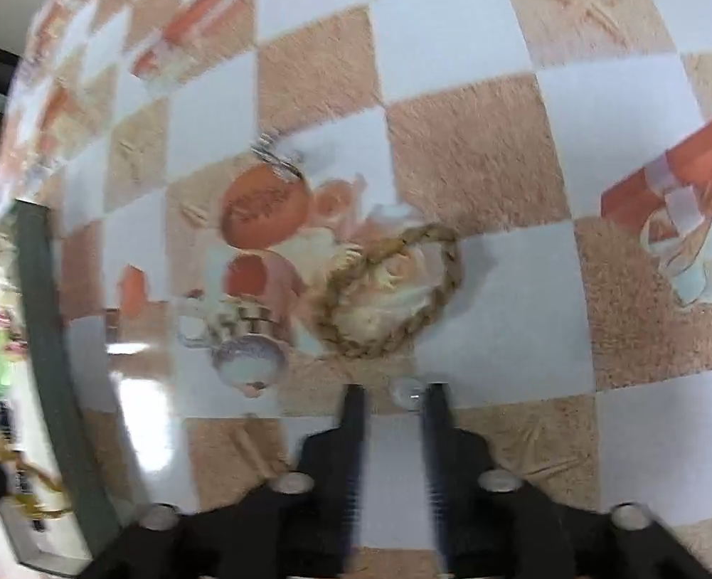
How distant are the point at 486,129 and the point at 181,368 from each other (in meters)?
0.188

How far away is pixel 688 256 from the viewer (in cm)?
12.6

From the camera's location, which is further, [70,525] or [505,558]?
[70,525]

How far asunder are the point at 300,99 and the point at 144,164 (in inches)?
4.49

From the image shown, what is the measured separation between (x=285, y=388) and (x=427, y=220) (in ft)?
0.311

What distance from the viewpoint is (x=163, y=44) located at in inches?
9.70

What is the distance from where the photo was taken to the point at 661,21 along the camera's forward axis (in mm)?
128

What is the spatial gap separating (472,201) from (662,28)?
0.120m

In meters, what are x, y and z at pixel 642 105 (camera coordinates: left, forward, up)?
(-0.111, 0.133, 0.073)

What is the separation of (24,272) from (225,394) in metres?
0.201

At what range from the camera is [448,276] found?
6.43 inches

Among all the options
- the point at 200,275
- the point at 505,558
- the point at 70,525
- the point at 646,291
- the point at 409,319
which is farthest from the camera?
the point at 70,525

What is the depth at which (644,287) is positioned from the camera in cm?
13.3

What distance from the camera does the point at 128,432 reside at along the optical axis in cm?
23.8

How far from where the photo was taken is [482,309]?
158 mm

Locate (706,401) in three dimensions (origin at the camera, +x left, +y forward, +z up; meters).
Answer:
(-0.128, 0.120, -0.042)

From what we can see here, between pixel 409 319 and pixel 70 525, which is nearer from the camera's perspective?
pixel 409 319

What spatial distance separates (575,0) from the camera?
5.66 inches

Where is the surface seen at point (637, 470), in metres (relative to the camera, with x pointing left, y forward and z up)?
(-0.104, 0.129, -0.069)

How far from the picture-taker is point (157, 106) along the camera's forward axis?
9.48 inches

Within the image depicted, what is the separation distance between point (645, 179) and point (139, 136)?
0.908 ft

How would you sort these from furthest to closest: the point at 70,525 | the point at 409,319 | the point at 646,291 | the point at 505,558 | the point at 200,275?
the point at 70,525, the point at 200,275, the point at 409,319, the point at 646,291, the point at 505,558

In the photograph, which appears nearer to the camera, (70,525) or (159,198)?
(159,198)
